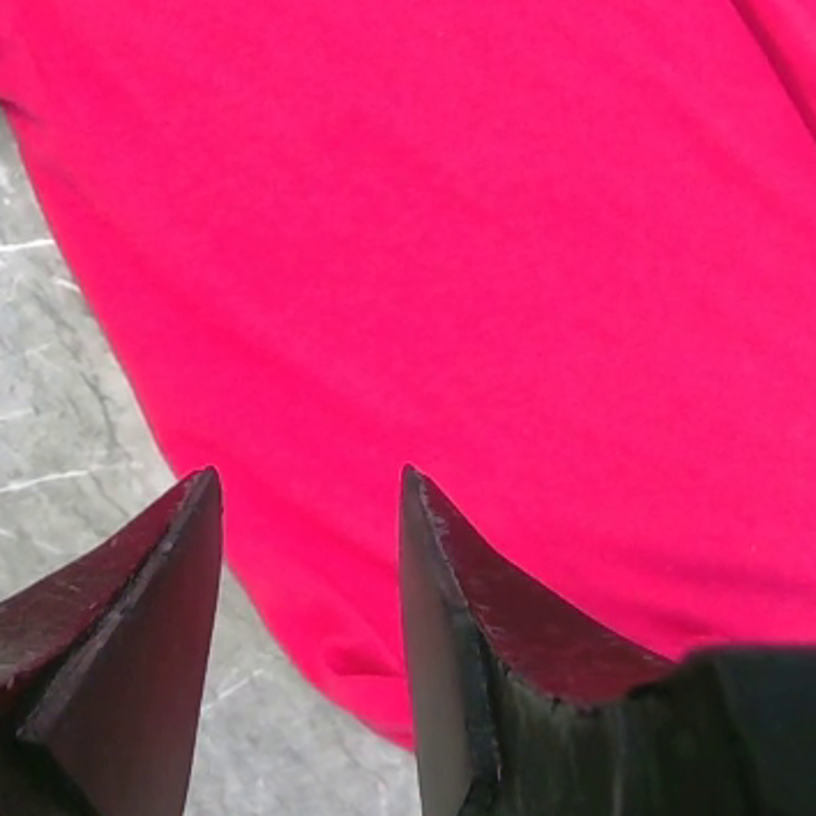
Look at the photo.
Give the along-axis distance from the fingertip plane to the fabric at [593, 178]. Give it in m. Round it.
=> That'd be 0.17 m.
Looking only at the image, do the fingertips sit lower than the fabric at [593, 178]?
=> Yes.
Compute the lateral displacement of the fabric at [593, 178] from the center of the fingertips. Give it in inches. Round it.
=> Best guess: 4 in right.
